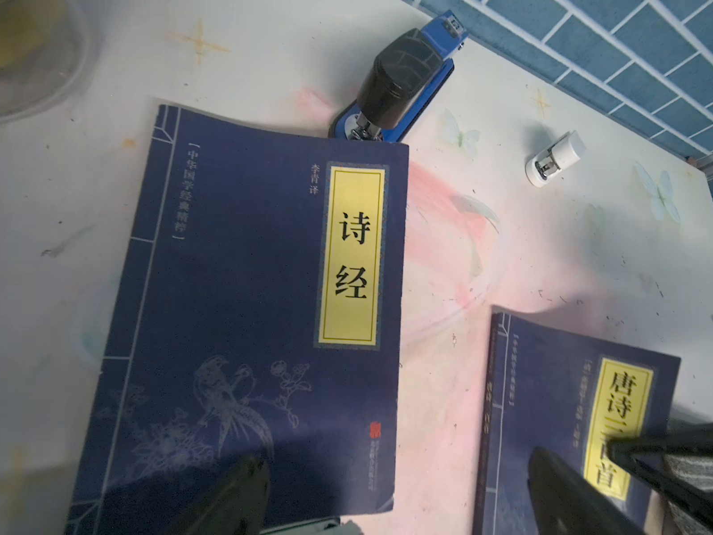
**Which direction, left or right as seen in the image, should the blue stapler at (414, 65) be nudged to get it closer to the book at (251, 361)?
(A) left
(B) right**
(A) left

**Reading the image from its top edge downward, does the book at (251, 361) come before the blue stapler at (414, 65)?
(A) yes
(B) no**
(B) no

**After the wrist spins the camera half a turn around its viewing axis, where would the blue stapler at (414, 65) be relative to the book at (251, 361): left or right?
(A) right
(B) left**
(B) left

